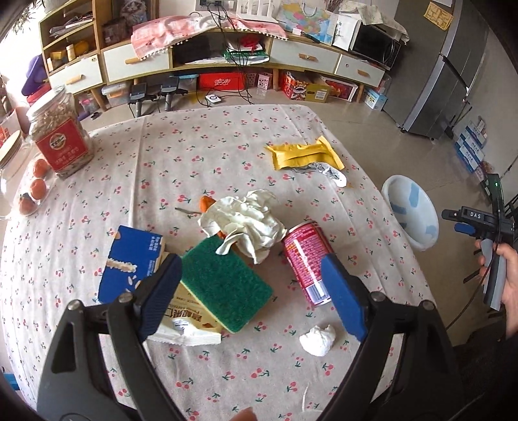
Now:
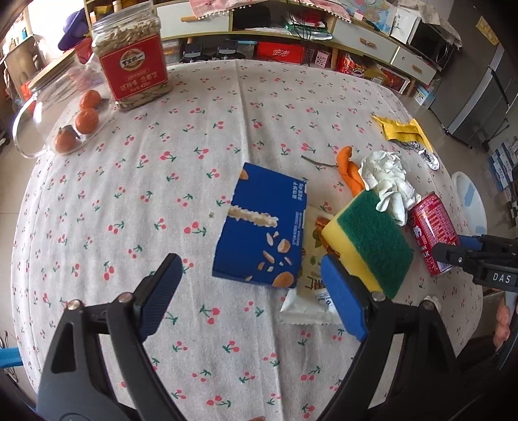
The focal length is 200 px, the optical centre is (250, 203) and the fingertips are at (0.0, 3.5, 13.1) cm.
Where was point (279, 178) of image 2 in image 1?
[141, 235]
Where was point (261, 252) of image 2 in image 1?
[124, 290]
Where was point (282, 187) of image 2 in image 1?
[142, 242]
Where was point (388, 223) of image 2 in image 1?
[232, 264]
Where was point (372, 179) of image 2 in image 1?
[214, 226]
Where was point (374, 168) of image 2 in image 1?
[218, 215]
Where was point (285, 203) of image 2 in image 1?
[143, 254]
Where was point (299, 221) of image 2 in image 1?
[152, 267]
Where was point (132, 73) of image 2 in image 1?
[60, 151]
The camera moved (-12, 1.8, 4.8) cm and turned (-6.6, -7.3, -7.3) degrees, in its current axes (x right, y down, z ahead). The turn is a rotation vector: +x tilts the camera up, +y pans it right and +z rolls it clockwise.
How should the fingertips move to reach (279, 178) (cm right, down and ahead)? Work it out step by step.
Same point in image 1: (141, 235)
Lens distortion: too large to triangulate
Depth ≈ 16.2 cm
Right of the camera = (x − centre x) × depth / focal length = (279 − 250) × 16.2 / 200 = 2.3 cm
Down from the camera = (y − centre y) × depth / focal length = (178 − 203) × 16.2 / 200 = -2.0 cm
From the fingertips = (right, down, depth) − fingertips = (2.3, -2.0, 16.2) − (0.0, 3.5, 13.1) = (2.3, -5.5, 3.1) cm
Between the fingers? no
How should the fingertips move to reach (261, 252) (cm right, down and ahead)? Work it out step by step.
Same point in image 1: (124, 290)
Lens distortion: too large to triangulate
Depth ≈ 13.1 cm
Right of the camera = (x − centre x) × depth / focal length = (261 − 250) × 13.1 / 200 = 0.7 cm
Down from the camera = (y − centre y) × depth / focal length = (252 − 203) × 13.1 / 200 = 3.2 cm
From the fingertips = (right, down, depth) − fingertips = (0.7, 3.2, 13.1) − (0.0, 3.5, 13.1) = (0.7, -0.3, 0.0) cm
Between the fingers? yes
